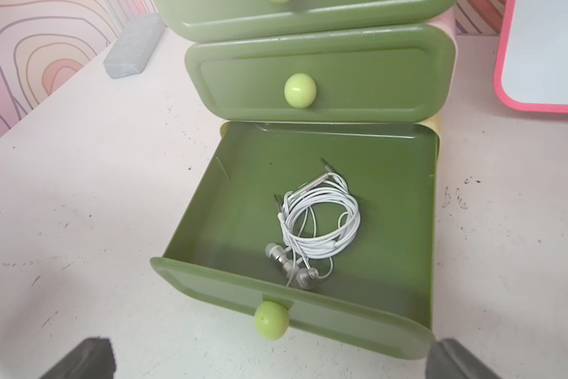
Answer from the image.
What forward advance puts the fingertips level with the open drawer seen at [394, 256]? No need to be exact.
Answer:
0.15 m
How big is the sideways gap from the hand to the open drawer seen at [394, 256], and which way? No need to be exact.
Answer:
0.10 m right
